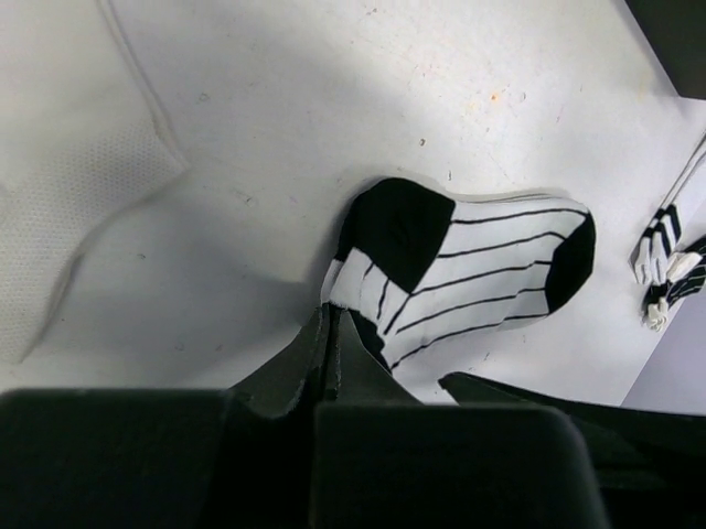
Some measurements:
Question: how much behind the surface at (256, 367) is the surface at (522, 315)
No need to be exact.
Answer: 0.10 metres

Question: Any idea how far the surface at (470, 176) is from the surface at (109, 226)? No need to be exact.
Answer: 0.15 metres

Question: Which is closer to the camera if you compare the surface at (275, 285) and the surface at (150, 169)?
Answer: the surface at (150, 169)

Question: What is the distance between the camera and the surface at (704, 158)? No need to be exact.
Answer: 0.36 metres

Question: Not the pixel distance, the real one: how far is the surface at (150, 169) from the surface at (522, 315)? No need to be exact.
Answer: 0.24 metres

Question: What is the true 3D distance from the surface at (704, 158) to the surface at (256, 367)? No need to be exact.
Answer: 0.41 metres

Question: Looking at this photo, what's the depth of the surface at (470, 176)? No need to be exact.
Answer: 0.20 metres

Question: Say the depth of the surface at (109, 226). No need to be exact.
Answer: 0.12 metres

